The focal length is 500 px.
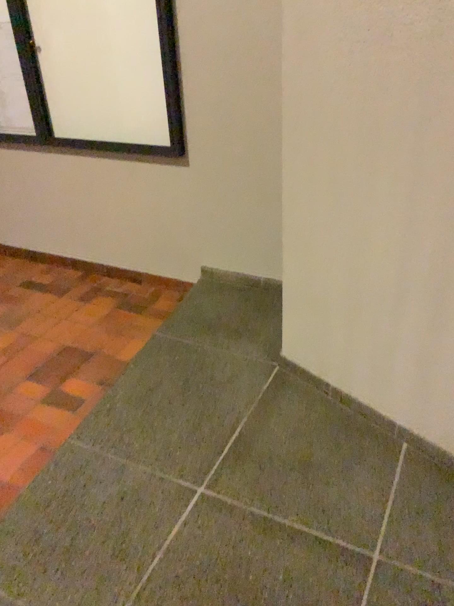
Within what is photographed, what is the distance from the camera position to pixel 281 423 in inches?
76.7

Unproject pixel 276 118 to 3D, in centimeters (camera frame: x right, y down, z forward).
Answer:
(24, -84, 239)

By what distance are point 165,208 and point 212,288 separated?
22.1 inches

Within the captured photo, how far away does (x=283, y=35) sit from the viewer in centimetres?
167

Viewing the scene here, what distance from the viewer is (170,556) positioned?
1494 mm

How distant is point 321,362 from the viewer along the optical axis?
80.8 inches

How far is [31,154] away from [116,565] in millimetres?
2651

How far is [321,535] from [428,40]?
1.41 m

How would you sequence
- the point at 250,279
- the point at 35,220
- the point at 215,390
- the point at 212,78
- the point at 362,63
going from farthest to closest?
1. the point at 35,220
2. the point at 250,279
3. the point at 212,78
4. the point at 215,390
5. the point at 362,63

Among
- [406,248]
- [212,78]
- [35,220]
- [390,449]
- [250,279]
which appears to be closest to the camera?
[406,248]

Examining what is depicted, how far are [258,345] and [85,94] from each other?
1.72 m

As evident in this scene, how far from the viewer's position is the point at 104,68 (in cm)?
271

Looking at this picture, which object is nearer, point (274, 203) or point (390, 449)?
point (390, 449)

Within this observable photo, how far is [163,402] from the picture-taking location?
208 cm

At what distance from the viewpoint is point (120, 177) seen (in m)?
3.03

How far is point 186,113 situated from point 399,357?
167cm

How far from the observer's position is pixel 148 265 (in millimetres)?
3236

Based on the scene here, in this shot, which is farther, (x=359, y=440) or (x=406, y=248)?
(x=359, y=440)

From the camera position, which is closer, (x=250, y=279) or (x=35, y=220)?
(x=250, y=279)

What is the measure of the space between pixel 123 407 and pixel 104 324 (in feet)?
3.09

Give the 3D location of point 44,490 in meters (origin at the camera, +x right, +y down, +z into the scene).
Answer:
(-0.62, 0.66, 1.72)

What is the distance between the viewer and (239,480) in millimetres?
1720

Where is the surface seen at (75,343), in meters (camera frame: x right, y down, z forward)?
(-0.83, 0.26, 2.77)
